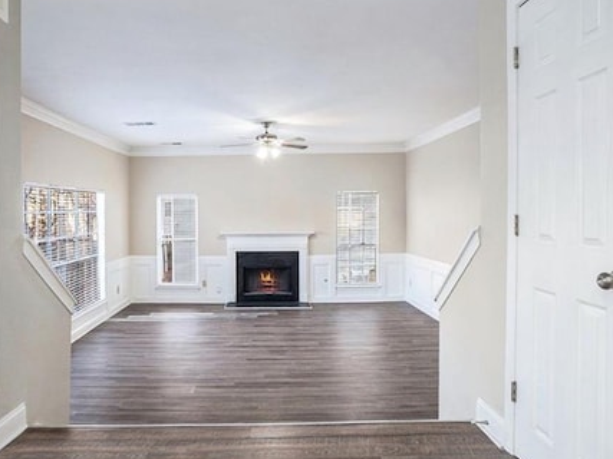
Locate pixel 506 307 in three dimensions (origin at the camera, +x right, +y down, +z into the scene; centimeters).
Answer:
(91, 36, 207)

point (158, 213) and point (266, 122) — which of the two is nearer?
point (266, 122)

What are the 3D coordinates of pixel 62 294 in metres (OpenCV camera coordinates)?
(-1.52, 0.40, 2.52)

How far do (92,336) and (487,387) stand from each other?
487cm

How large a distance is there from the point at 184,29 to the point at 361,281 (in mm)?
5728

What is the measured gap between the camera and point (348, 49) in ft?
10.3

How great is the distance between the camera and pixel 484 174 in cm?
228

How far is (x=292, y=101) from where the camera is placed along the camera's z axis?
4.47 m

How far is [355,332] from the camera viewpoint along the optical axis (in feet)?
18.9

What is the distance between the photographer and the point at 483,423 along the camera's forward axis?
88.8 inches

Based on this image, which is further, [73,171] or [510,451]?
[73,171]

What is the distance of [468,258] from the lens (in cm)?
240

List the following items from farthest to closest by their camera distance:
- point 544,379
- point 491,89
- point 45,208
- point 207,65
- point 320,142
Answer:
point 320,142 → point 45,208 → point 207,65 → point 491,89 → point 544,379

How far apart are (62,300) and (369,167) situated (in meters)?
5.91

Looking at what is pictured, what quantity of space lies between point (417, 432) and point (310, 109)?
142 inches

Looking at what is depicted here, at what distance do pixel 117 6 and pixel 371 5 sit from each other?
4.95 feet

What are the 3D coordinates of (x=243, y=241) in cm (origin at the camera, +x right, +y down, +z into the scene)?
(-111, 21, 730)

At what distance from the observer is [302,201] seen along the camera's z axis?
24.6 ft

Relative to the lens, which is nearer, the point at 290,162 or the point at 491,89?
the point at 491,89

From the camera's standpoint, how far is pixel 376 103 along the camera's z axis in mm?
4744

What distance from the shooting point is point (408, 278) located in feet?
25.1

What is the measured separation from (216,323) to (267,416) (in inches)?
115

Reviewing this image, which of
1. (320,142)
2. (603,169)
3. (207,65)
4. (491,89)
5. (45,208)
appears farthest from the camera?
(320,142)
